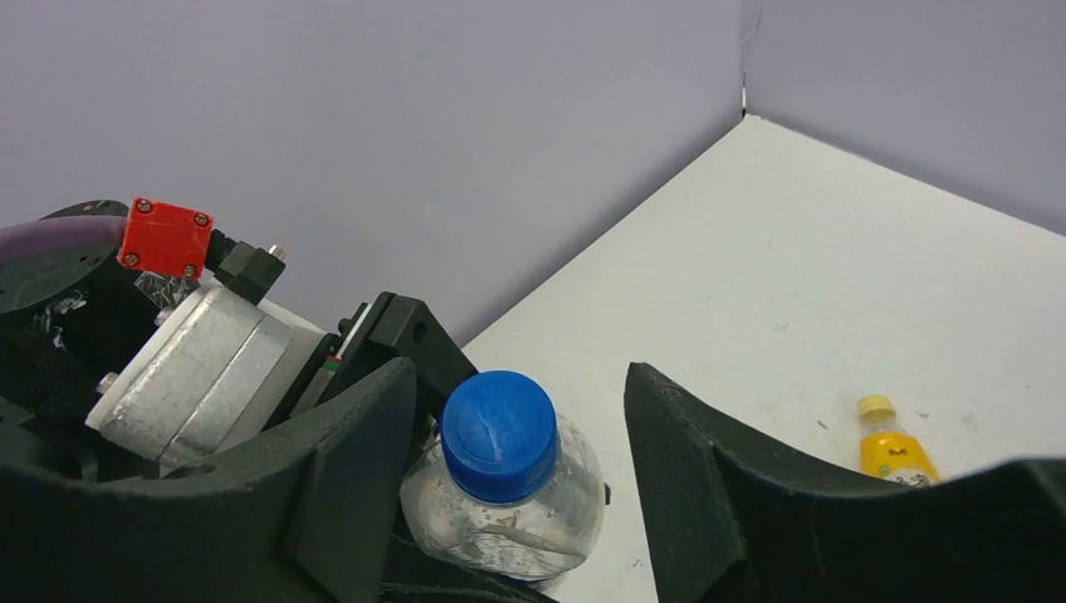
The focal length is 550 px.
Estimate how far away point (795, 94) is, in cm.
77.5
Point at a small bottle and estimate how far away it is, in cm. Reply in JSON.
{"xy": [894, 459], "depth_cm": 47.9}
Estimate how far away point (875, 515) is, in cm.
4.5
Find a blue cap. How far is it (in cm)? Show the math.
Position in the image: (498, 421)
Endpoints: (491, 372), (508, 503)
Span in pixels = √((508 − 491)² + (503 − 372)²) = 132 px
Actual span ≈ 3.4 cm
Distance from the camera = focal length × actual span ÷ span in pixels = 550 × 3.4 ÷ 132 = 14.2 cm
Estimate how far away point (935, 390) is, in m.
0.548
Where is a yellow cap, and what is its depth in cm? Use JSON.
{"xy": [875, 402], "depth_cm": 53.0}
